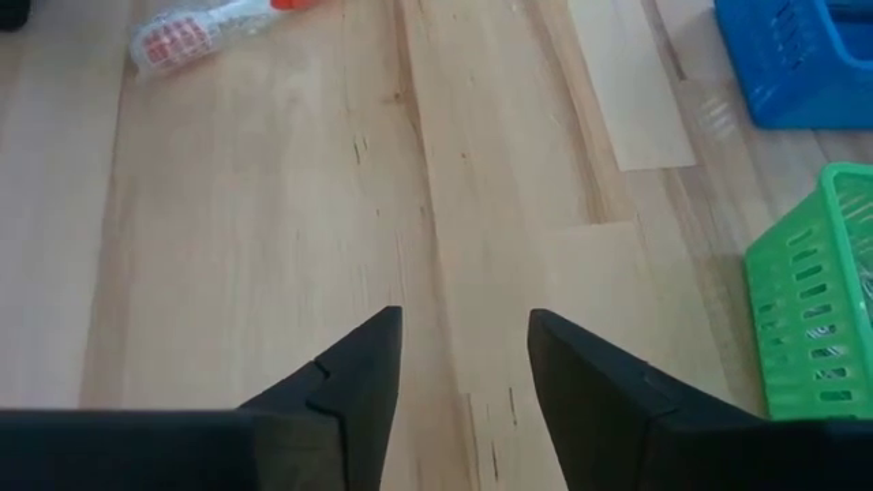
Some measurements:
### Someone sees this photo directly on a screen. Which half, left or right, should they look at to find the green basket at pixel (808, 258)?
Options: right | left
right

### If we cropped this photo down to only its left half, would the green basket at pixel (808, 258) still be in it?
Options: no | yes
no

